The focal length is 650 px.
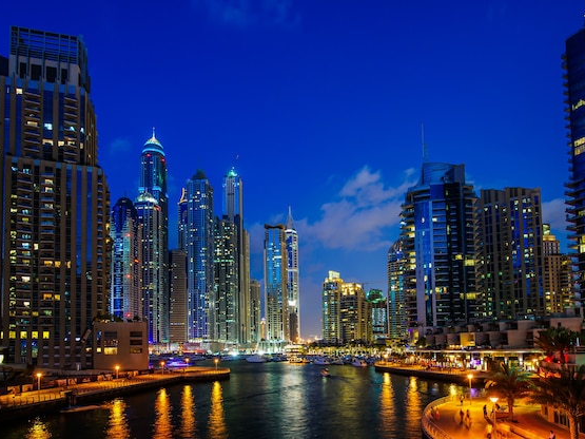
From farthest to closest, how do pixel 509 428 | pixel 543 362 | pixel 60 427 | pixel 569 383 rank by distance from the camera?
1. pixel 60 427
2. pixel 543 362
3. pixel 509 428
4. pixel 569 383

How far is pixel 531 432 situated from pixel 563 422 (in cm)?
371

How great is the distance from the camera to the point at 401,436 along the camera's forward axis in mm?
66404

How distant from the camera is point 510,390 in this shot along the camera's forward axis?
184 feet

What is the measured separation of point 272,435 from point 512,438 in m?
30.3

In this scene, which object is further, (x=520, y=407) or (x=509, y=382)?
(x=520, y=407)

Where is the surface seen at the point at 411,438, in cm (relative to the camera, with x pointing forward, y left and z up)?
(6453, -1173, -2154)

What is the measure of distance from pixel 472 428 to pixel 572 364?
9.47 m

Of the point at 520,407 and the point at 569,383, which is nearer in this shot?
the point at 569,383

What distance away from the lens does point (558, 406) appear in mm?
40729

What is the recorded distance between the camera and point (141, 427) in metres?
75.6

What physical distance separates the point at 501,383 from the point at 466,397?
22518mm

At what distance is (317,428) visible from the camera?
7488 centimetres

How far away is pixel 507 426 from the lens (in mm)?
51481

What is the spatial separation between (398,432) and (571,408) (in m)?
32.3

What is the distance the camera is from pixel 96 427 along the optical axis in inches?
2961

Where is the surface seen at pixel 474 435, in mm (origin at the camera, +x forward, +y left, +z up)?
(50536, -14060, -16617)

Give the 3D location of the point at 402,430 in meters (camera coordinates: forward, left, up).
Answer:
(70.28, -11.76, -22.55)

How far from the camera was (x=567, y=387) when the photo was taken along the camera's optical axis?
3920cm

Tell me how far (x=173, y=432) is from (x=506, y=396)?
3625 cm

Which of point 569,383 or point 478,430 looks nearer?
point 569,383

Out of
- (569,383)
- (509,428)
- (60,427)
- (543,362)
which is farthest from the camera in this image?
(60,427)

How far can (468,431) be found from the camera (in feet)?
172
